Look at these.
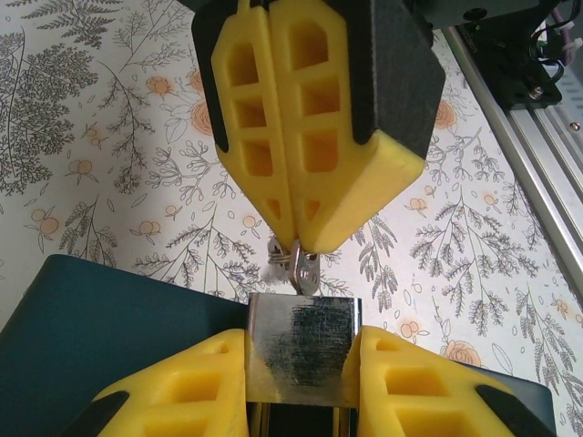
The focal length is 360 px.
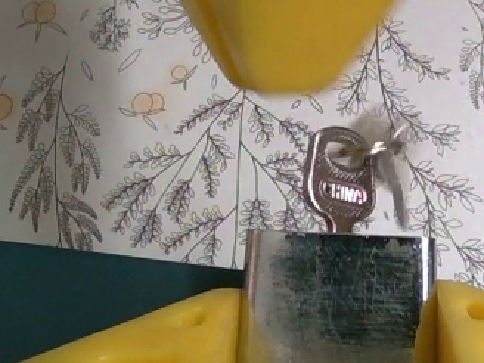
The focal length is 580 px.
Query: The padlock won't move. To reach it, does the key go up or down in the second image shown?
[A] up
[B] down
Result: B
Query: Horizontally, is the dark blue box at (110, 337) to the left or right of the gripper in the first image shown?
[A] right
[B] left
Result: B
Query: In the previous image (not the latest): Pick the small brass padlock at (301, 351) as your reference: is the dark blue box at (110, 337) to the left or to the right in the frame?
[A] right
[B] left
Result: B
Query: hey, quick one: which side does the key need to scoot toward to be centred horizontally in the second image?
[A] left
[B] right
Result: A
